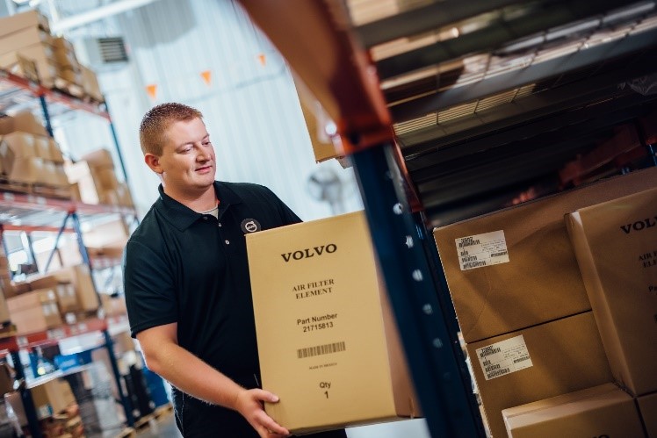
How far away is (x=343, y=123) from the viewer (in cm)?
106

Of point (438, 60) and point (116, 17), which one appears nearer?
point (438, 60)

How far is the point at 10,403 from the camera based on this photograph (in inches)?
189

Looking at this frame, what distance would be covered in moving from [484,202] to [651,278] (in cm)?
374

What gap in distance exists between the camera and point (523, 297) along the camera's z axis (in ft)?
6.19

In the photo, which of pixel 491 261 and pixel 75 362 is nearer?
pixel 491 261

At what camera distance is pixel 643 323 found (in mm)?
1675

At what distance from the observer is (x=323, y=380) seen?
1.57 m

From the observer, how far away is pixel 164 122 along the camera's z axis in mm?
2197

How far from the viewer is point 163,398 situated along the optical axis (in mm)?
7586

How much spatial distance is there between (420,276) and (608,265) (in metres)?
0.73

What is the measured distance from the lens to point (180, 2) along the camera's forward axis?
952cm

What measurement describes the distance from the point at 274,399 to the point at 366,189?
672mm

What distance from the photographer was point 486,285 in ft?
6.21

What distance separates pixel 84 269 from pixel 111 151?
4364 mm

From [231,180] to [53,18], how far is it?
3207 mm

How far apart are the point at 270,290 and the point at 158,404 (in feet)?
20.8

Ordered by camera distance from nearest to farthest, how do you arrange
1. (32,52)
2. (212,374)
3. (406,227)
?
(406,227) → (212,374) → (32,52)

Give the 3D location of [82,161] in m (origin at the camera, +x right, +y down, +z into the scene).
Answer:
(-2.35, -0.54, 6.77)

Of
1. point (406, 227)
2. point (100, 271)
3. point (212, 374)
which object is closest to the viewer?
point (406, 227)

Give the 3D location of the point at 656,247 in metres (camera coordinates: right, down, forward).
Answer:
(0.78, 0.07, 1.69)

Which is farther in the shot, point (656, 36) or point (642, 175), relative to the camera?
point (642, 175)

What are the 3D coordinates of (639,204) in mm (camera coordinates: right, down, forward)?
(745, -36, 1699)
